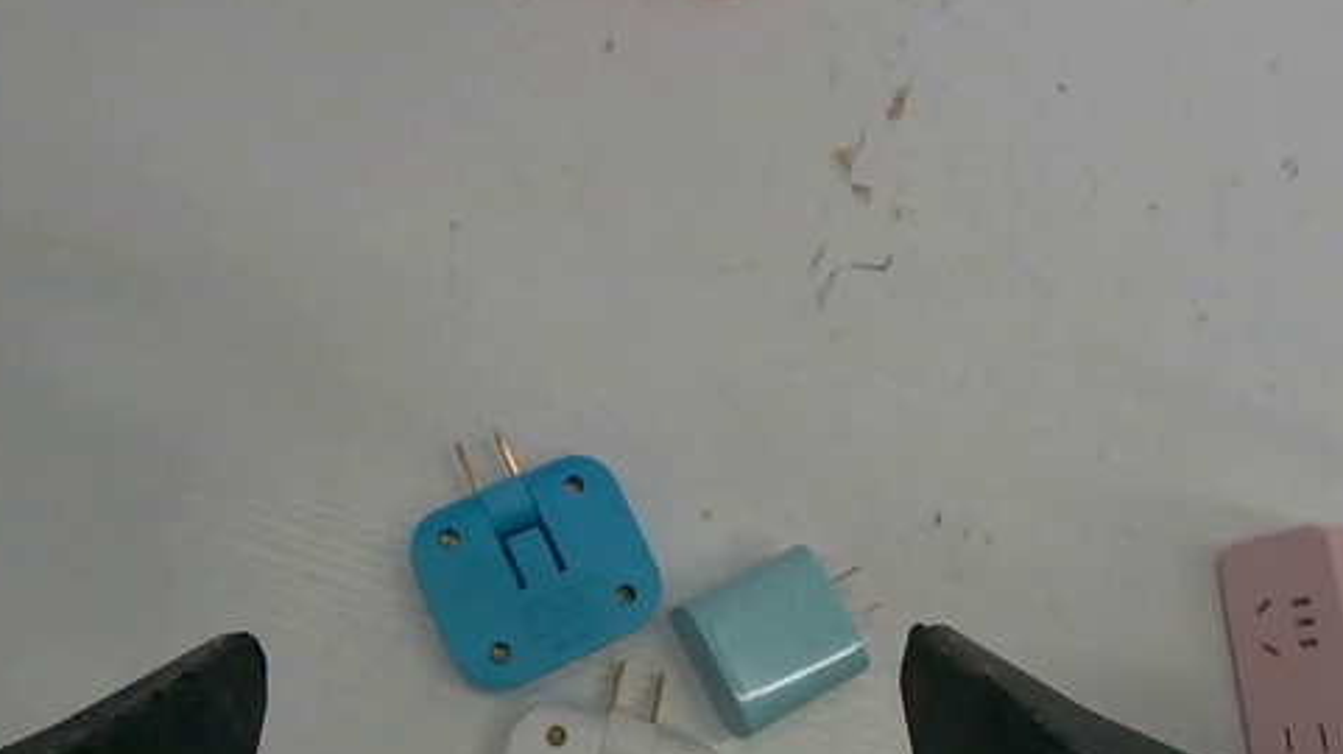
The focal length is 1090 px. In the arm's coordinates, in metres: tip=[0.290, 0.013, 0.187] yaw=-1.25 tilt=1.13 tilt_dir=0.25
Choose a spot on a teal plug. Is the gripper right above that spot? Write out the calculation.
Teal plug: pixel (769, 638)
Where the gripper would land: (519, 713)
Offset right in the picture ≈ 0.068 m
Offset up in the picture ≈ 0.021 m
Picture right, in the arm's axes = (cos(yaw), sin(yaw)) = (cos(-1.25), sin(-1.25)) = (0.315, -0.949)
Picture up, in the arm's axes = (-sin(yaw), cos(yaw)) = (0.949, 0.315)
Move = offset right × picture right + offset up × picture up = 0.068 × (0.315, -0.949) + 0.021 × (0.949, 0.315) = (0.041, -0.058) m
New position = tip + move = (0.290, 0.013) + (0.041, -0.058) = (0.331, -0.045) m
Distance to move = √(0.041² + (-0.058)²) = 0.071 m
Lined up (within 0.02 m)? 0.071 ≥ 0.02, so no
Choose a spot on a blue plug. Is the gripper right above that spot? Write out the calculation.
Blue plug: pixel (537, 573)
Where the gripper would land: (519, 713)
Offset right in the picture ≈ 0.003 m
Offset up in the picture ≈ 0.039 m
Picture right, in the arm's axes = (cos(yaw), sin(yaw)) = (cos(-1.25), sin(-1.25)) = (0.315, -0.949)
Picture up, in the arm's axes = (-sin(yaw), cos(yaw)) = (0.949, 0.315)
Move = offset right × picture right + offset up × picture up = 0.003 × (0.315, -0.949) + 0.039 × (0.949, 0.315) = (0.038, 0.009) m
New position = tip + move = (0.290, 0.013) + (0.038, 0.009) = (0.328, 0.022) m
Distance to move = √(0.038² + 0.009²) = 0.039 m
Lined up (within 0.02 m)? 0.039 ≥ 0.02, so no
